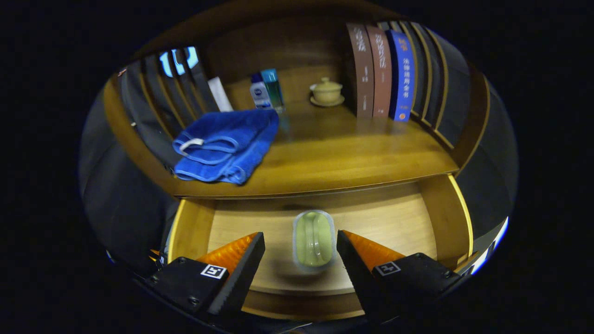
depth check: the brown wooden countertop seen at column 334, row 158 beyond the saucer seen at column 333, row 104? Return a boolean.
False
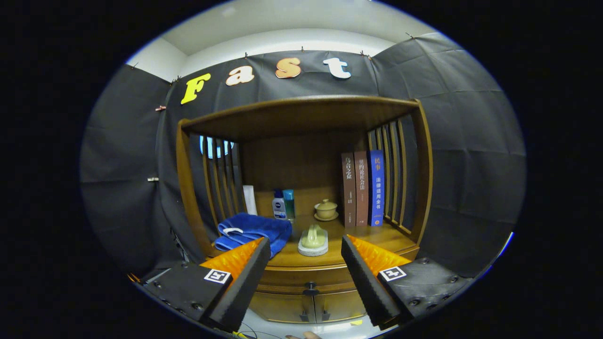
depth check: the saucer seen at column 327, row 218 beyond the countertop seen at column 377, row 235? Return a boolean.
True
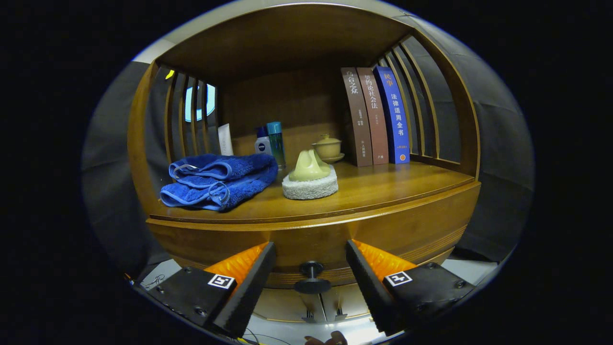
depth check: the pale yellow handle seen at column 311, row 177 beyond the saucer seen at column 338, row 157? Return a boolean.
False
